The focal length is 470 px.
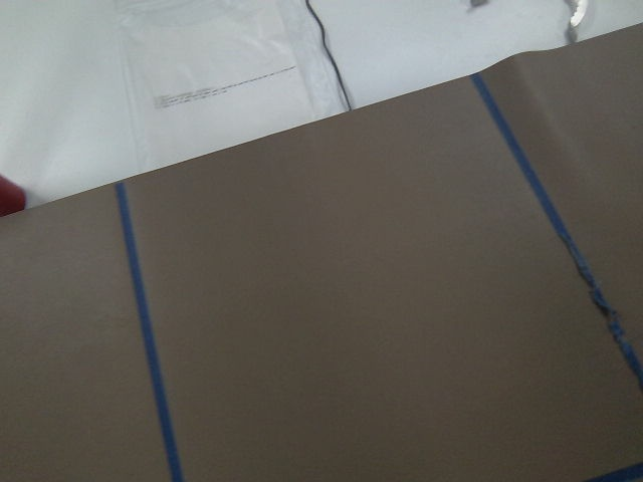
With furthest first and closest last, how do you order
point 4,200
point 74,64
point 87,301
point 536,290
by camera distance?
1. point 74,64
2. point 4,200
3. point 87,301
4. point 536,290

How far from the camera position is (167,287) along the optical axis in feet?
1.49

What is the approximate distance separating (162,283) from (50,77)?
431 mm

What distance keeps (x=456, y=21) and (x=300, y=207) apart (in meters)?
0.40

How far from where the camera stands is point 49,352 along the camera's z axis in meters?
0.44

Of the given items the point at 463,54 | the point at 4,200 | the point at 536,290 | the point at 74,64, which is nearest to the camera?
the point at 536,290

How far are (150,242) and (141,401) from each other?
15.2cm

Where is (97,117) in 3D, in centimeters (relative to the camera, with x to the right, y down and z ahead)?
(-31.1, -17.5, 64.8)

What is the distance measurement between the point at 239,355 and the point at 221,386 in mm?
30

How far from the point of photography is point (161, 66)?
670mm

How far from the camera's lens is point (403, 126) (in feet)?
1.61

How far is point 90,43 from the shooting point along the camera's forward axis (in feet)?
2.28

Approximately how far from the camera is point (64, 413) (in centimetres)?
42.3

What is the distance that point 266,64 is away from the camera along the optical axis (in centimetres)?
65.7

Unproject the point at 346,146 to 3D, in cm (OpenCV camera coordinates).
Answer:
(2.5, -10.2, 48.8)

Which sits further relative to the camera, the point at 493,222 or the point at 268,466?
the point at 493,222

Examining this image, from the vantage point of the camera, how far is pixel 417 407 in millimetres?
400

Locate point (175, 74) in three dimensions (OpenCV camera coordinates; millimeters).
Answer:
(-208, -240, 663)

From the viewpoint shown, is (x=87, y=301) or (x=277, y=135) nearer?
(x=87, y=301)

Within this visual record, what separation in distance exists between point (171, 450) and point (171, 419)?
2.6 cm

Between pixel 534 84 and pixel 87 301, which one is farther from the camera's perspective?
pixel 534 84

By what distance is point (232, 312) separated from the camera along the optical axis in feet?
1.44

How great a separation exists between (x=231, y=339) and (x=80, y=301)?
157 millimetres
